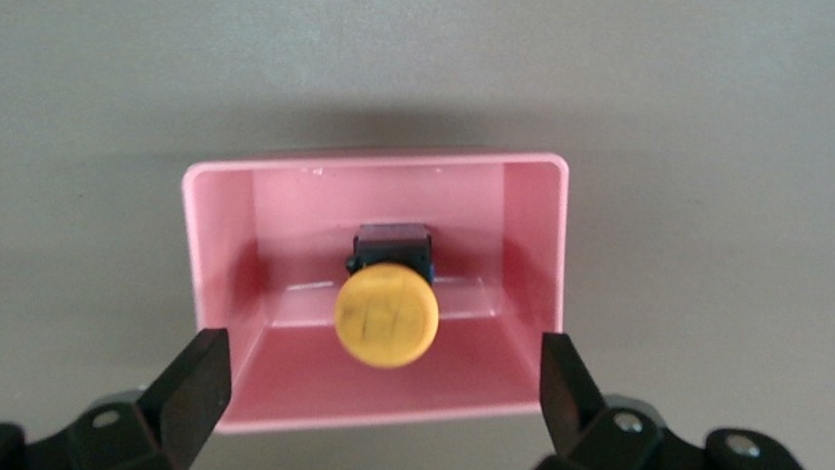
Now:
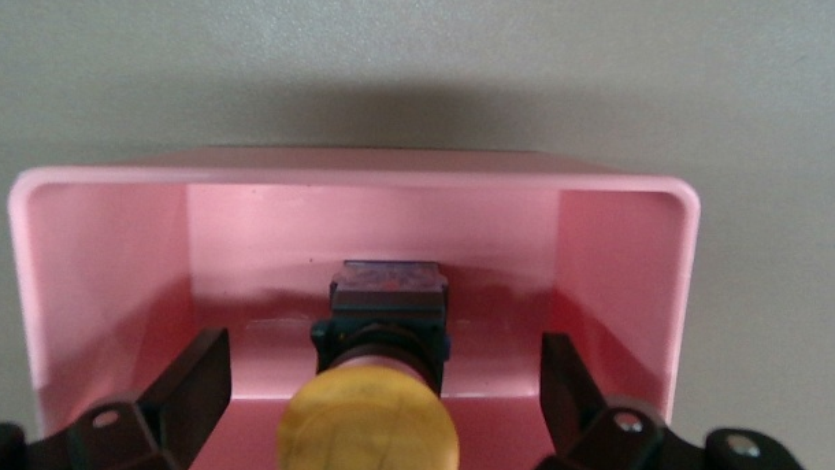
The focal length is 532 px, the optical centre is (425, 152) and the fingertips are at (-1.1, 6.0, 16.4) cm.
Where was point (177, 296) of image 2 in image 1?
[251, 254]
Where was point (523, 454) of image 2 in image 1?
[489, 346]
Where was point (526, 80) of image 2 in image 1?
[477, 97]
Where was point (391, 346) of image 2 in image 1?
[396, 262]
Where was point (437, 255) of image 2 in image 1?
[422, 218]
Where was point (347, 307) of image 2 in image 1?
[366, 248]
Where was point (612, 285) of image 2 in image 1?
[530, 229]
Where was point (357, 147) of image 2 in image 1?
[366, 147]
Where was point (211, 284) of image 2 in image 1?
[270, 246]
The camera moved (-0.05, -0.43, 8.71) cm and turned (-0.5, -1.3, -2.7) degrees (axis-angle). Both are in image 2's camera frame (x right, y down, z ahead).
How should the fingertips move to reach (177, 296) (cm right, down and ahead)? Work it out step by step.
In image 1: (251, 254)
Lens distortion: small
Without the rotation = (251, 254) rotated by (0.5, 1.3, 2.7) degrees = (260, 241)
Disparity in x = 260 - 177 = 83 px
Pixels from centre = 260 - 425 = -165 px
Depth = (focal length × move right - pixels from centre × move ahead) / disparity = (532 × (-0.05) - (-165) × 8.71) / 83 = (-26.6 - (-1437.15)) / 83 = 1410.55 / 83 = 17.0 cm
Right of the camera = (x - centre x) × depth / focal length = (177 - 425) × 17.0 / 532 = -7.9 cm
Down from the camera = (y - centre y) × depth / focal length = (296 - 152) × 17.0 / 532 = 4.6 cm
Offset = (right, down, depth) - fingertips = (-7.9, 4.6, 17.0) - (-1.1, 6.0, 16.4) = (-6.8, -1.4, 0.6) cm
Would the fingertips close on that exact spot? no
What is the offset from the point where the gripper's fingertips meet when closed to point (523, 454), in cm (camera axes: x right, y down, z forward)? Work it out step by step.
In image 1: (489, 346)
Lens distortion: small
Without the rotation = (489, 346) rotated by (0.5, 1.3, 2.7) degrees = (492, 344)
Disparity in y = 344 - 454 = -110 px
Pixels from centre = 344 - 152 = 192 px
Depth = (focal length × move down - pixels from centre × move ahead) / disparity = (532 × (-0.43) - 192 × 8.71) / (-110) = (-228.76 - 1672.32) / (-110) = -1901.08 / (-110) = 17.3 cm
Right of the camera = (x - centre x) × depth / focal length = (523 - 425) × 17.3 / 532 = 3.2 cm
Down from the camera = (y - centre y) × depth / focal length = (454 - 152) × 17.3 / 532 = 9.8 cm
Offset = (right, down, depth) - fingertips = (3.2, 9.8, 17.3) - (-1.1, 6.0, 16.4) = (4.3, 3.8, 0.9) cm
Would the fingertips close on that exact spot? no
